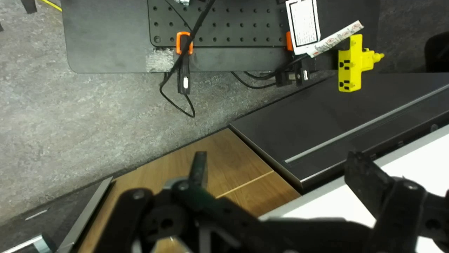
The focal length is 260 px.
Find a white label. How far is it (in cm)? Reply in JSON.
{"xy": [317, 48], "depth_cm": 44.9}
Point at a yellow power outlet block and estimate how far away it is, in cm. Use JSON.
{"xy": [357, 60], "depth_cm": 49.4}
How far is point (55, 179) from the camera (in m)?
1.221
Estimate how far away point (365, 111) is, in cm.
70.4
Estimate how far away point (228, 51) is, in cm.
48.8
